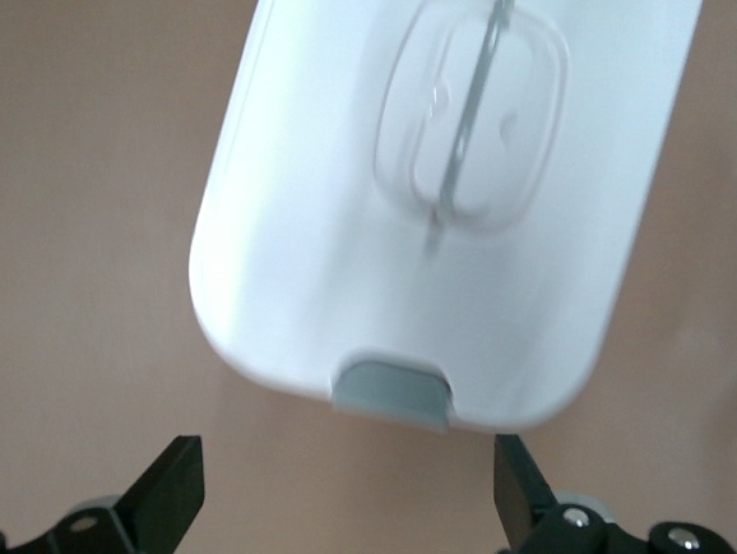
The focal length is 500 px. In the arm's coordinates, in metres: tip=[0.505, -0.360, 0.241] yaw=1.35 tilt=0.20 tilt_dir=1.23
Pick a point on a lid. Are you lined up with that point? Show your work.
Lid: at (440, 144)
Going straight down, the gripper lands at: (322, 357)
Offset right in the picture ~ 0.066 m
Offset up in the picture ~ 0.111 m
Picture right, in the arm's axes = (cos(yaw), sin(yaw)) = (cos(1.35), sin(1.35)) = (0.219, 0.976)
Picture up, in the arm's axes = (-sin(yaw), cos(yaw)) = (-0.976, 0.219)
Move = offset right * picture right + offset up * picture up = 0.066 * (0.219, 0.976) + 0.111 * (-0.976, 0.219) = (-0.094, 0.089) m
Goal = tip + move = (0.505, -0.360) + (-0.094, 0.089) = (0.411, -0.271) m
Length of the move = sqrt((-0.094)**2 + 0.089**2) = 0.129 m
Lined up (within 0.02 m)? 0.129 >= 0.02, so no
